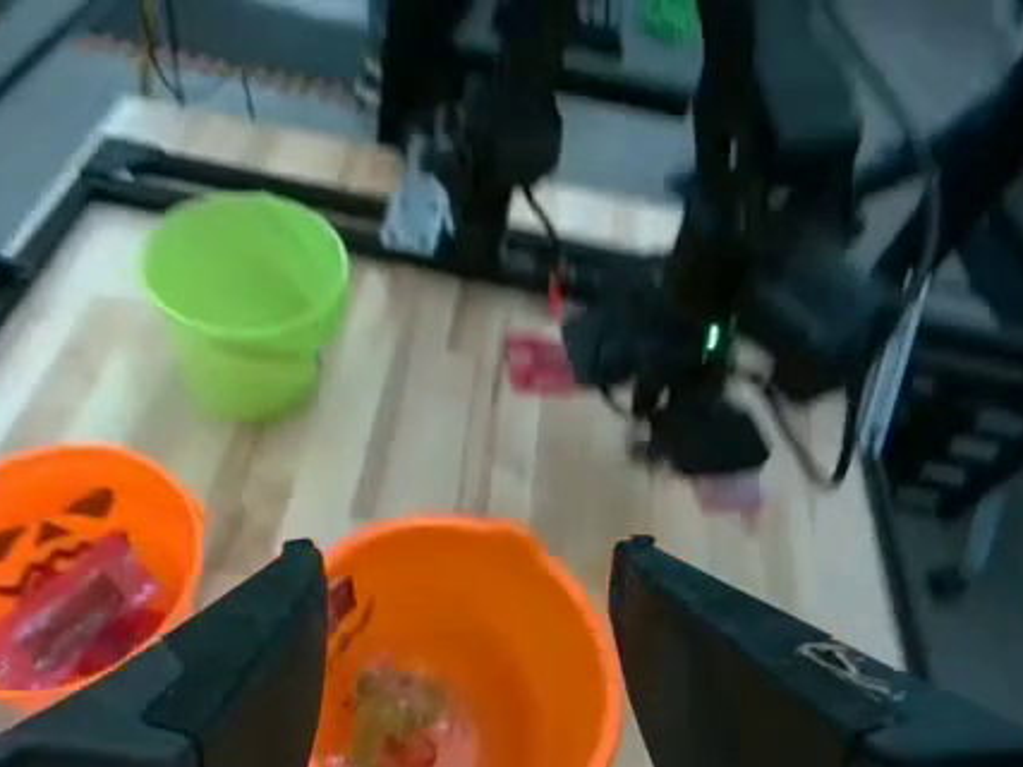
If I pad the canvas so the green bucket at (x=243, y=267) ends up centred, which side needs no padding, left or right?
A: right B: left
A

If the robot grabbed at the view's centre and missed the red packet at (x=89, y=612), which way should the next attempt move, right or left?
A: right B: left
B

